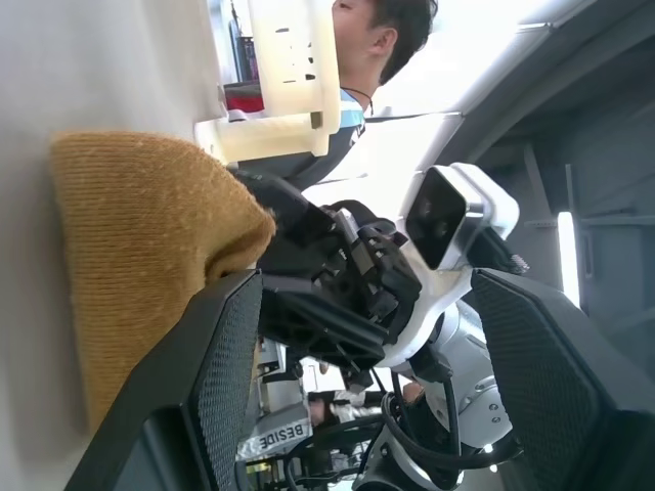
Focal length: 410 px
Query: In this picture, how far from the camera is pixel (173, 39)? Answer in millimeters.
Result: Around 289 mm.
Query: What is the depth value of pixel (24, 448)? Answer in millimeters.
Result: Around 85 mm.
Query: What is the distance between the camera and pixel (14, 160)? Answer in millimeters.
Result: Around 91 mm.
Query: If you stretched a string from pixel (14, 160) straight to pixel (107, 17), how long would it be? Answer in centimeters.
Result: Around 11.6 cm.
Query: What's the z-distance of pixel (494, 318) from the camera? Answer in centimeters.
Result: Around 9.2 cm.
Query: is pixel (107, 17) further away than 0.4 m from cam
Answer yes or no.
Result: No.
